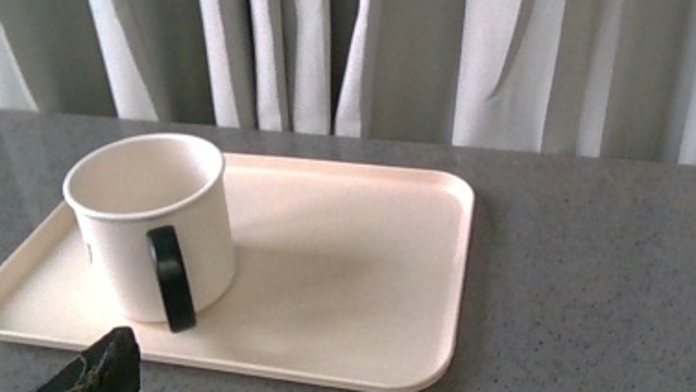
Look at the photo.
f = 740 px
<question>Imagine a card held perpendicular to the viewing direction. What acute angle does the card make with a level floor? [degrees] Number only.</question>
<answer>57</answer>
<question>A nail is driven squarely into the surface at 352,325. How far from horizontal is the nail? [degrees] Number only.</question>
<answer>90</answer>
